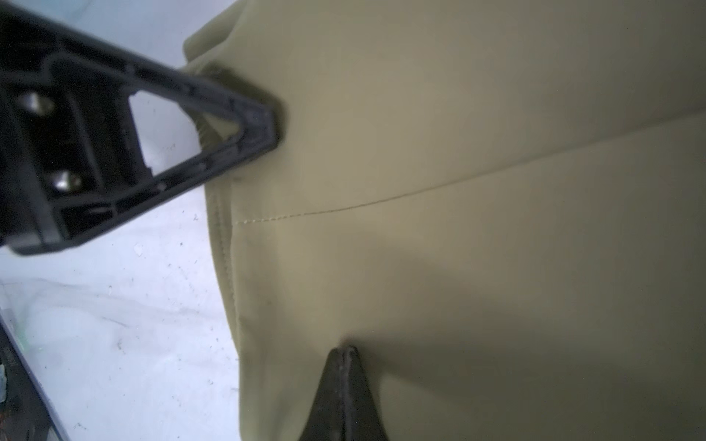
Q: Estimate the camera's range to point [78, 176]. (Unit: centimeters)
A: around 8.4cm
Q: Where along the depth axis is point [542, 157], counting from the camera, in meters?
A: around 0.070m
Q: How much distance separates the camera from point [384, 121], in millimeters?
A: around 83mm
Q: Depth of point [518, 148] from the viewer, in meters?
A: around 0.071m
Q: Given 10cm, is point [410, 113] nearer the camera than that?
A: yes
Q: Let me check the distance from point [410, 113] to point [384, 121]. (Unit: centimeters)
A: around 0.9cm
